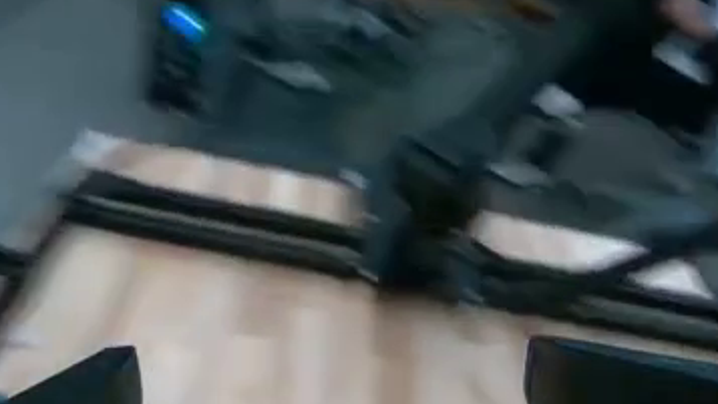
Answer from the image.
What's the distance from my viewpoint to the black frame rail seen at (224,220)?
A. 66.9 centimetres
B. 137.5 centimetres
A. 66.9 centimetres
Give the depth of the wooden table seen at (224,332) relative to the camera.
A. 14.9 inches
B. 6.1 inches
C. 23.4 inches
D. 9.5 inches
C. 23.4 inches
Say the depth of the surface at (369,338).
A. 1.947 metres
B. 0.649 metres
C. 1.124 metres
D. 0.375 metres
B. 0.649 metres
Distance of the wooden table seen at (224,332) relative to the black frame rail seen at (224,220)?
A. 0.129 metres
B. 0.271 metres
A. 0.129 metres
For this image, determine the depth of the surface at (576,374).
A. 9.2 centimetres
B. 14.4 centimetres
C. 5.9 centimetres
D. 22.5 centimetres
A. 9.2 centimetres
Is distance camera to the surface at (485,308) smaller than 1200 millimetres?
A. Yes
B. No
A. Yes
